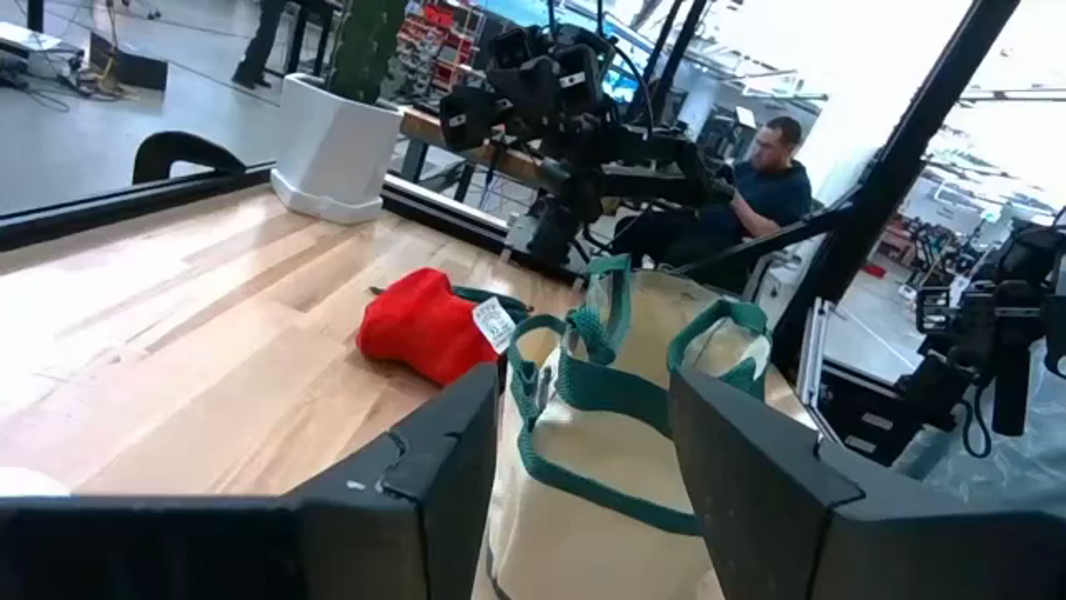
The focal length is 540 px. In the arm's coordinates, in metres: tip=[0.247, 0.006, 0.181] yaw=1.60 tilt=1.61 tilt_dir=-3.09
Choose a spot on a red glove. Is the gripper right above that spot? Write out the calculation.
Red glove: pixel (420, 332)
Spot straight below the gripper: below the image
Gap right in the image ≈ -0.059 m
Gap up in the image ≈ 0.273 m
Image right, in the arm's axes = (cos(yaw), sin(yaw)) = (cos(1.60), sin(1.60)) = (-0.029, 1.000)
Image up, in the arm's axes = (-sin(yaw), cos(yaw)) = (-1.000, -0.029)
Move = gap right × image right + gap up × image up = -0.059 × (-0.029, 1.000) + 0.273 × (-1.000, -0.029) = (-0.271, -0.067) m
Goal = tip + move = (0.247, 0.006) + (-0.271, -0.067) = (-0.024, -0.061) m
Length of the move = √((-0.271)² + (-0.067)²) = 0.279 m
Lined up (within 0.02 m)? 0.279 ≥ 0.02, so no
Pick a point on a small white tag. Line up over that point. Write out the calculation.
Small white tag: pixel (493, 322)
Spot straight below the gripper: below the image
Gap right in the image ≈ -0.012 m
Gap up in the image ≈ 0.270 m
Image right, in the arm's axes = (cos(yaw), sin(yaw)) = (cos(1.60), sin(1.60)) = (-0.029, 1.000)
Image up, in the arm's axes = (-sin(yaw), cos(yaw)) = (-1.000, -0.029)
Move = gap right × image right + gap up × image up = -0.012 × (-0.029, 1.000) + 0.270 × (-1.000, -0.029) = (-0.270, -0.020) m
Goal = tip + move = (0.247, 0.006) + (-0.270, -0.020) = (-0.023, -0.014) m
Length of the move = √((-0.270)² + (-0.020)²) = 0.271 m
Lined up before the move (within 0.02 m)? 0.271 ≥ 0.02, so no
